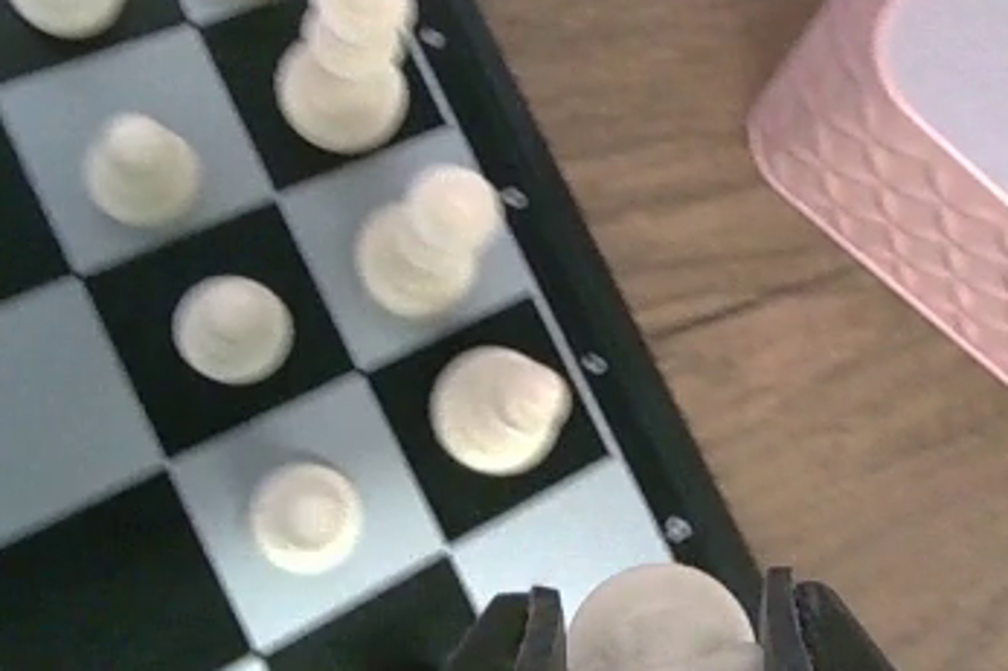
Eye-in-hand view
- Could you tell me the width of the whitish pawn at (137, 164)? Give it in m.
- 0.018 meters.
